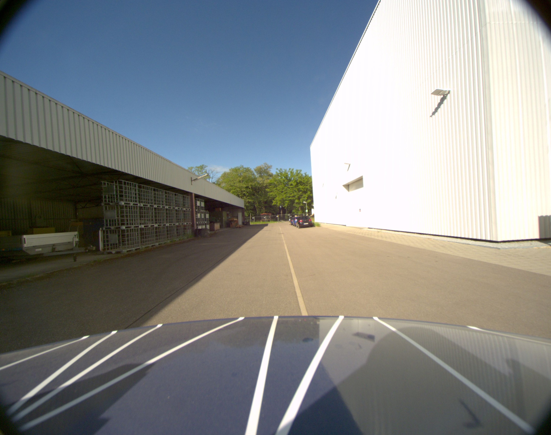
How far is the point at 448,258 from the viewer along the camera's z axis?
5660mm

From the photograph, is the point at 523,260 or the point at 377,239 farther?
the point at 377,239

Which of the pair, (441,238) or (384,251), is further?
(441,238)

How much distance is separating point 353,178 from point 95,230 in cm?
1836

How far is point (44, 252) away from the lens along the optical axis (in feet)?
23.8

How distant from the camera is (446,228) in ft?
26.8

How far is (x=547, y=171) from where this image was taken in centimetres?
625

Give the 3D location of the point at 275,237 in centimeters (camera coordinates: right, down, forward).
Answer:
(-11, 149, 1588)

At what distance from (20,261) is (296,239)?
41.4 ft

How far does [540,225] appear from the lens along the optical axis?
20.6 ft

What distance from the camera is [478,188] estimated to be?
678cm

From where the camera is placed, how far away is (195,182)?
57.1 feet

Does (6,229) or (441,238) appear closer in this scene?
(441,238)

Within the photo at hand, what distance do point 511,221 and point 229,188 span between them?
177 ft

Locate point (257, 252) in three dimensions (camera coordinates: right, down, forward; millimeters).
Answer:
(-912, 1576, 9315)

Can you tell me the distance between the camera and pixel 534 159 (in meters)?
6.22

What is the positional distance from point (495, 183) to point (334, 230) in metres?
11.2

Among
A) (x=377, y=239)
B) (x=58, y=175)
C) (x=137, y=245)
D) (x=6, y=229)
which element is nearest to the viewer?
(x=377, y=239)

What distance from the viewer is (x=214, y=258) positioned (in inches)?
318

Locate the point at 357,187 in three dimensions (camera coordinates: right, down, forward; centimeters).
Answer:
(774, -310, 1844)

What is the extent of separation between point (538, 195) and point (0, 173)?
24805mm

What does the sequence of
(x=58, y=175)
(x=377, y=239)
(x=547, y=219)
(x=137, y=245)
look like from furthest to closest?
(x=58, y=175) → (x=137, y=245) → (x=377, y=239) → (x=547, y=219)

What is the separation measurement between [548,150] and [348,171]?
12.7 metres
